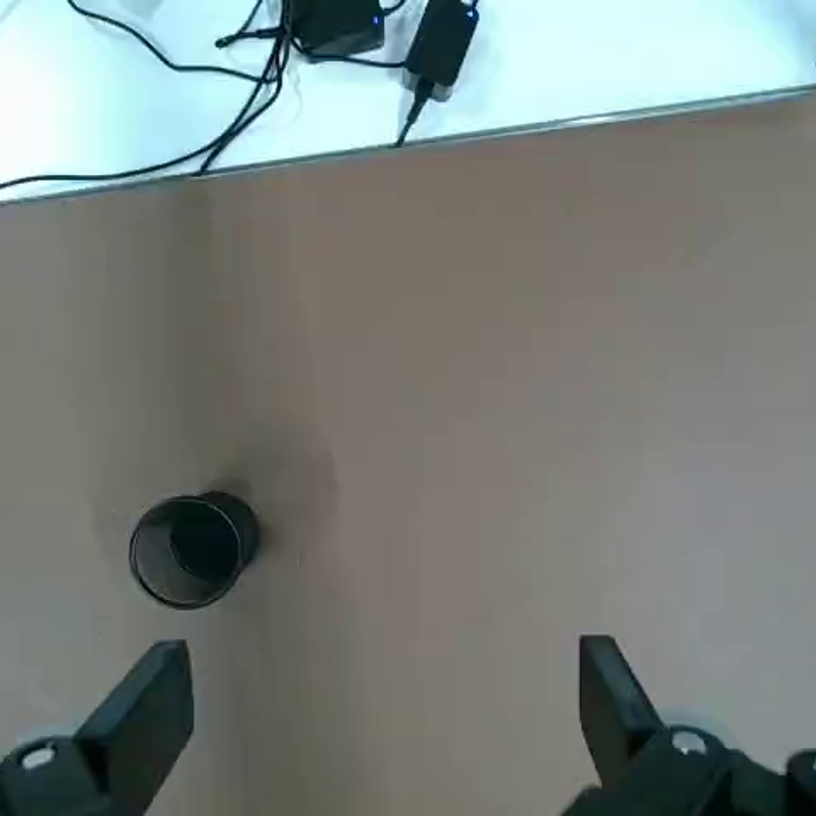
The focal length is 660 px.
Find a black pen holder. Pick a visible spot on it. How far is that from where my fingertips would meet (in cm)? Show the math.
Where the fingertips would meet: at (391, 641), depth ≈ 15.6 cm
Black pen holder: at (192, 548), depth ≈ 61.1 cm
Forward = object depth − fingertip depth = 61.1 − 15.6 = 45.5 cm
Right of the fingertips ≈ -20.9 cm
Down from the fingertips ≈ 7.3 cm
Distance = √(forward² + right² + down²) = √(45.5² + (-20.9)² + 7.3²) = 50.6 cm
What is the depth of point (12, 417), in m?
0.61
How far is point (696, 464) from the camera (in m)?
0.65
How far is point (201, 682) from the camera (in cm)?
60.8
